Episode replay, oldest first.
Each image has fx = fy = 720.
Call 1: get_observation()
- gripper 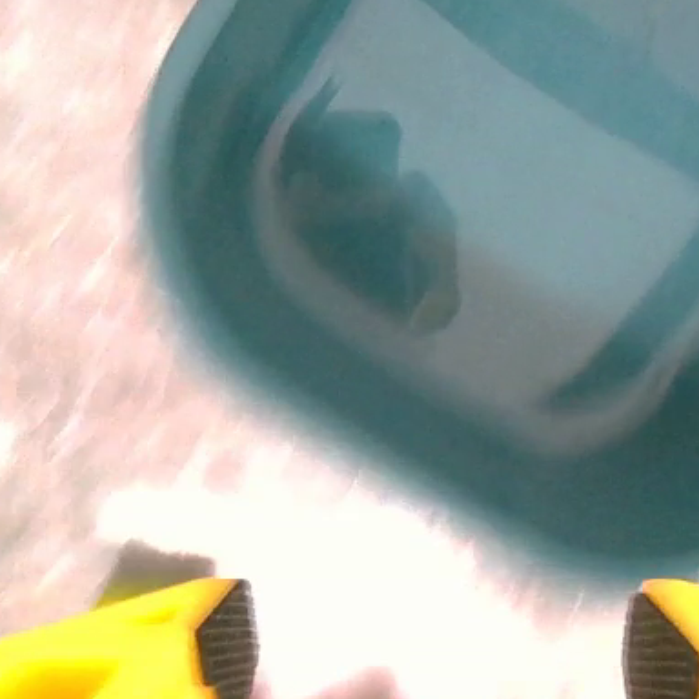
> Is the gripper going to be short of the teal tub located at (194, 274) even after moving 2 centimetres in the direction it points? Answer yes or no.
Yes
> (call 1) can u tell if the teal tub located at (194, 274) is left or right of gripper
left
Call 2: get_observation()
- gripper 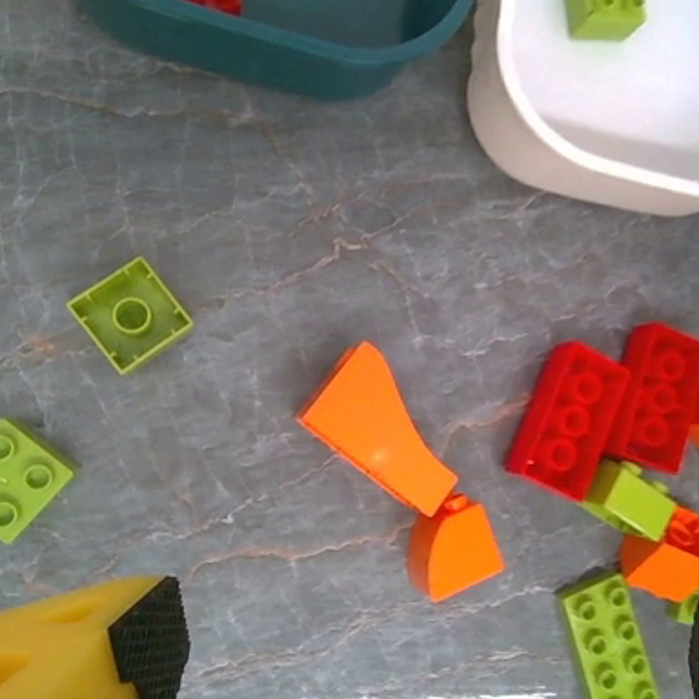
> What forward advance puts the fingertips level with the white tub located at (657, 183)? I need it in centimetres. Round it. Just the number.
22
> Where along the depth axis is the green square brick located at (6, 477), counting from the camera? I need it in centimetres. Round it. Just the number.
25
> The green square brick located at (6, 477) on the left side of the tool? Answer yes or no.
Yes
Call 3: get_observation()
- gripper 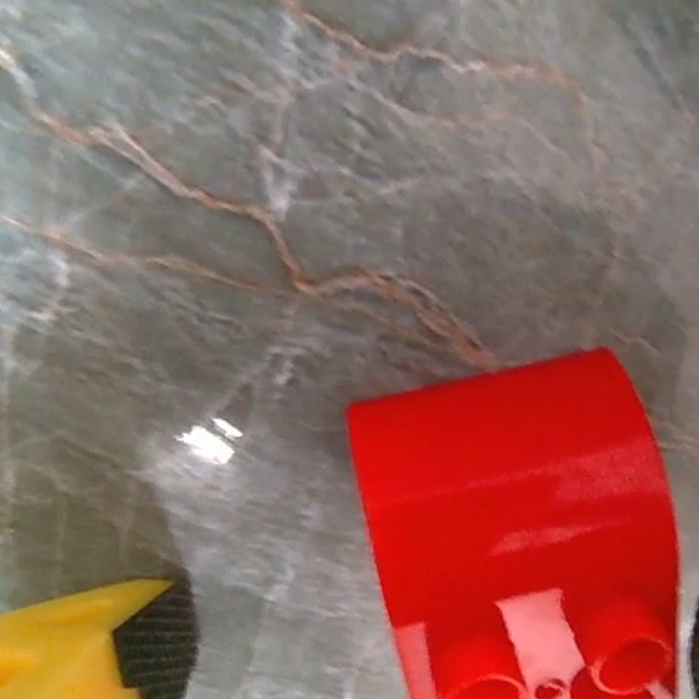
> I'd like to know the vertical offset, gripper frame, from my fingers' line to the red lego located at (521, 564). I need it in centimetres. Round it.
2 up
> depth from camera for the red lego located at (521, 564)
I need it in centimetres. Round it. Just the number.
7
